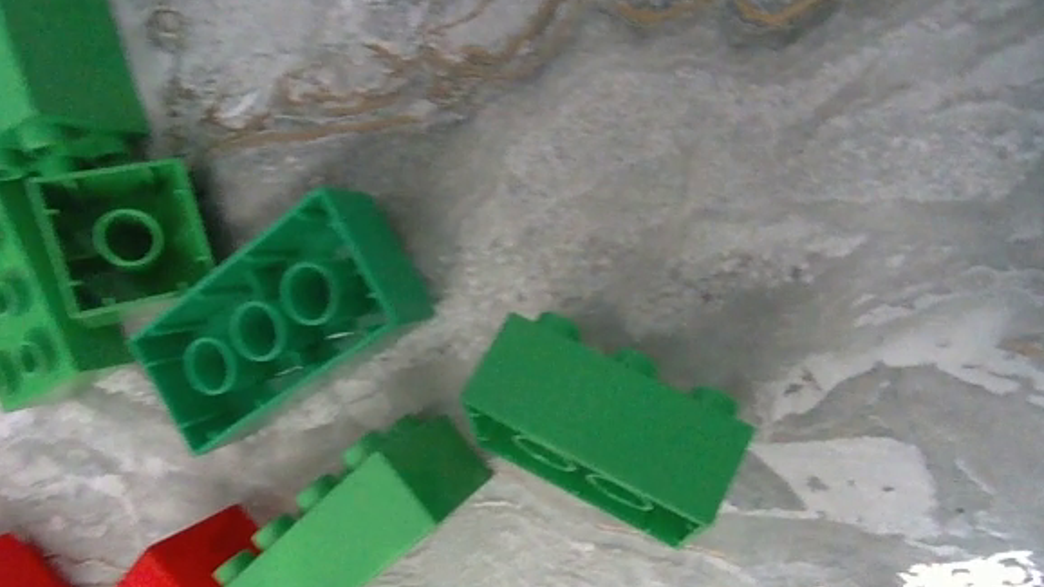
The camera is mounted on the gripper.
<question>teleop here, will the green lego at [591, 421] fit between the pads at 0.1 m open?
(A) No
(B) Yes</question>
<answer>(B) Yes</answer>
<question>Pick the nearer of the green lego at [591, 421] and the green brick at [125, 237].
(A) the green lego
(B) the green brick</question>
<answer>(A) the green lego</answer>
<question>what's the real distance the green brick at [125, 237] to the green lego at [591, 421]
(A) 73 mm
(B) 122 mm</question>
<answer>(B) 122 mm</answer>
